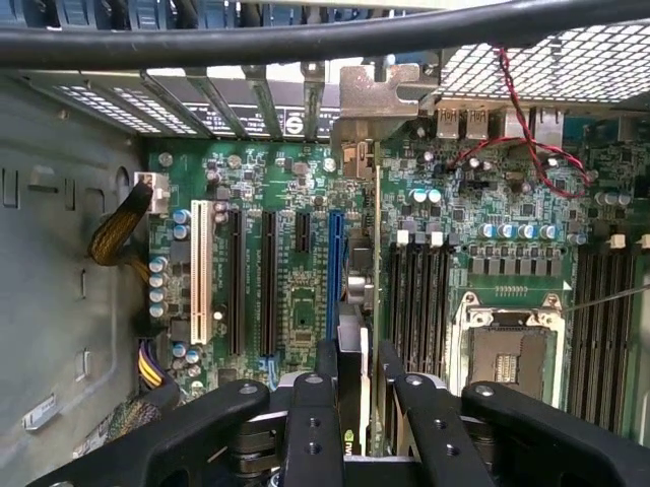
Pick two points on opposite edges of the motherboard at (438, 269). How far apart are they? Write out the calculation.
Real span ≈ 31.2 cm
Edge pixels: (149, 248), (634, 284)
Span in pixels = √((634 − 149)² + (284 − 248)²) = 486 px
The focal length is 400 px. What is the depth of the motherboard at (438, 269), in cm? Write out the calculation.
Distance = focal length × real span ÷ span in pixels = 400 × 31.2 ÷ 486 = 25.7 cm
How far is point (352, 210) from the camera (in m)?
0.252
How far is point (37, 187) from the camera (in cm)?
15.4
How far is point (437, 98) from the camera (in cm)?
21.6
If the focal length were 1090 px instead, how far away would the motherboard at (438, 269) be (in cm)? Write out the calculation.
Distance = focal length × real span ÷ span in pixels = 1090 × 31.2 ÷ 486 = 70.0 cm
